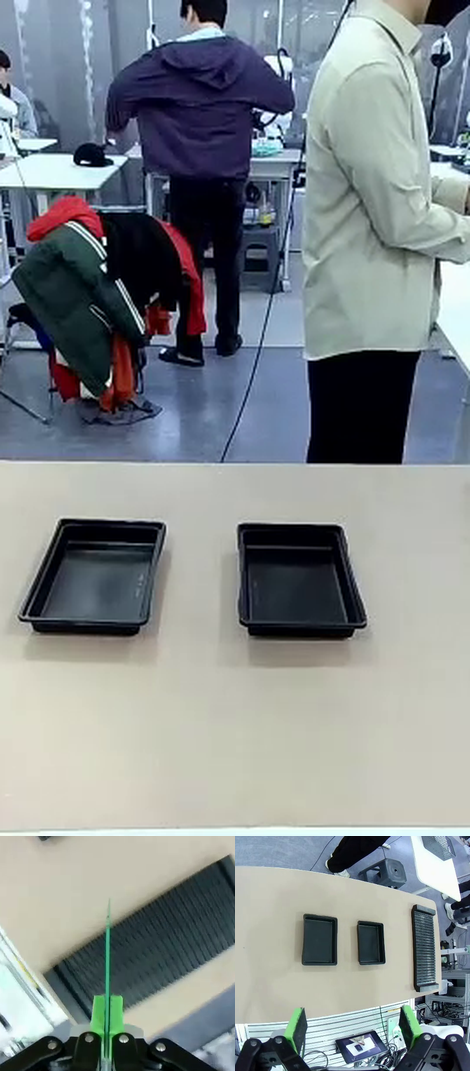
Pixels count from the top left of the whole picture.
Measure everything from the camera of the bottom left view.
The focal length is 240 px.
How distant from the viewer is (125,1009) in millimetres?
536

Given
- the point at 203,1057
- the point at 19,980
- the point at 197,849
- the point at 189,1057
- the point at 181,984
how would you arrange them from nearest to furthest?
the point at 189,1057
the point at 197,849
the point at 181,984
the point at 19,980
the point at 203,1057

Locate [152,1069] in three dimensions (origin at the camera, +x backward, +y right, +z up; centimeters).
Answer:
(-9.8, 1.6, -5.1)

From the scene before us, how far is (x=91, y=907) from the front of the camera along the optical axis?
1.677 ft

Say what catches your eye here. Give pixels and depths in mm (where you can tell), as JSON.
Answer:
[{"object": "ribbed rack", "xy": [170, 939], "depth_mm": 501}, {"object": "BCB", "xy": [107, 946]}]

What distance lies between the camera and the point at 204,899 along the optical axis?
19.01 inches

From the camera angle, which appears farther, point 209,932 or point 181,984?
point 181,984

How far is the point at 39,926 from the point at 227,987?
0.466m

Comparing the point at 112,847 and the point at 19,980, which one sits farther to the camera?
the point at 19,980

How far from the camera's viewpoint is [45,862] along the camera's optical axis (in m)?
0.491

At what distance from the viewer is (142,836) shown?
0.476m

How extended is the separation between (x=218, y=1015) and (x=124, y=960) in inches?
50.43

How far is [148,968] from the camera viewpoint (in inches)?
20.27

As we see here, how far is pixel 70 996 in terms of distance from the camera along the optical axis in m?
0.508

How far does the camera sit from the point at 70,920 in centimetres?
51.8

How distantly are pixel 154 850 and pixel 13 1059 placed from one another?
0.493 m

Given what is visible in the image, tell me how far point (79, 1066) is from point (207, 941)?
1.541ft

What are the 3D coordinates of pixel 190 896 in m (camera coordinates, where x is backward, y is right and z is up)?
(-0.482, 0.156, 0.120)
